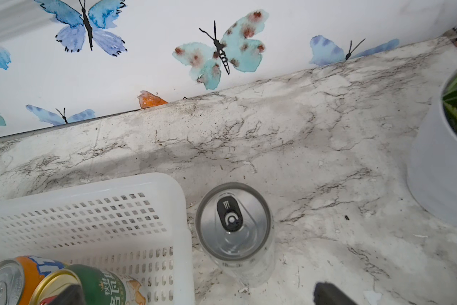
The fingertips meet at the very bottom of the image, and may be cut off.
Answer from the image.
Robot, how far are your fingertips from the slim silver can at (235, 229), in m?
roughly 0.077 m

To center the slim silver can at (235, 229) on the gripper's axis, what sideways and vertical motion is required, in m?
right by 0.028 m, down by 0.025 m

